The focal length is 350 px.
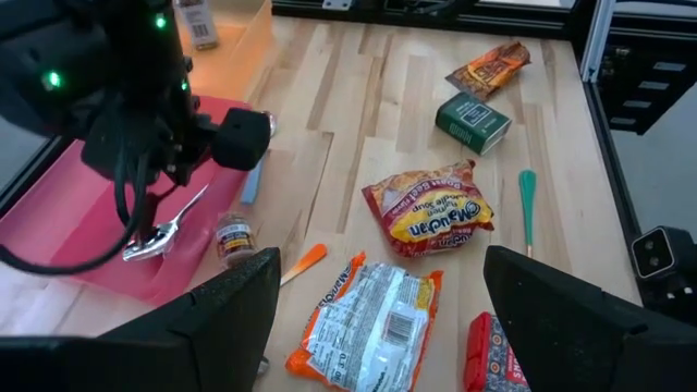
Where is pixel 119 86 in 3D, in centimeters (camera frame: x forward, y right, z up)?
(26.7, -17.8, 8.6)

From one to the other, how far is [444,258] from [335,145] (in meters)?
0.21

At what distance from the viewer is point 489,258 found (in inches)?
4.08

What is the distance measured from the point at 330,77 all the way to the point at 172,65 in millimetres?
321

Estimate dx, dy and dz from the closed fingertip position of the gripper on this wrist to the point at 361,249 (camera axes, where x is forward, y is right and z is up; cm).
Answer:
(29.0, 0.1, -3.8)

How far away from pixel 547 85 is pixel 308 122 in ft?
1.23

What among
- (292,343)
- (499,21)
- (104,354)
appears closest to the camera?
(104,354)

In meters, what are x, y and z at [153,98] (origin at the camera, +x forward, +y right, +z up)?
(0.277, -0.157, 0.080)

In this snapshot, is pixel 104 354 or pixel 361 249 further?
pixel 361 249

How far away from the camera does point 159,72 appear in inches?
10.60

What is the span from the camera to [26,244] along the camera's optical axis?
1.261 ft

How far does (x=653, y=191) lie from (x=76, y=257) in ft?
6.12

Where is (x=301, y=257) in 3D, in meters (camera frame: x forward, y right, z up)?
(0.394, -0.056, -0.065)

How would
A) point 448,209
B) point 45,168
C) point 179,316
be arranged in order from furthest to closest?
point 45,168 → point 448,209 → point 179,316

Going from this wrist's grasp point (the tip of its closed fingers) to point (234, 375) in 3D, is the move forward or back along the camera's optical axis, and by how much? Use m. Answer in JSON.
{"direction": "back", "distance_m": 0.034}

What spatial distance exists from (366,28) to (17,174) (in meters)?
0.56

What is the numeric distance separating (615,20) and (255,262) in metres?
0.78

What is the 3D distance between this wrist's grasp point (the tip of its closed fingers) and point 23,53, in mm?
225

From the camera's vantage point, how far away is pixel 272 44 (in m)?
0.62

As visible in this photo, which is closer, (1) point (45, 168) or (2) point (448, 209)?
(2) point (448, 209)

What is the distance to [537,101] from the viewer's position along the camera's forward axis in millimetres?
528

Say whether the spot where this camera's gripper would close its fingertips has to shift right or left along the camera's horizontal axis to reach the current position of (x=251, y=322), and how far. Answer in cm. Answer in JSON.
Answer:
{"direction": "left", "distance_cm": 3.4}

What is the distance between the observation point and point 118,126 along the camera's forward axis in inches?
10.56

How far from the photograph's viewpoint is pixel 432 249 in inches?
14.84

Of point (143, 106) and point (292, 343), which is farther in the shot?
point (292, 343)

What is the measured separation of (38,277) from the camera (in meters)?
0.39

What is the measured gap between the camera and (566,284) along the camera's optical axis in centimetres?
7.7
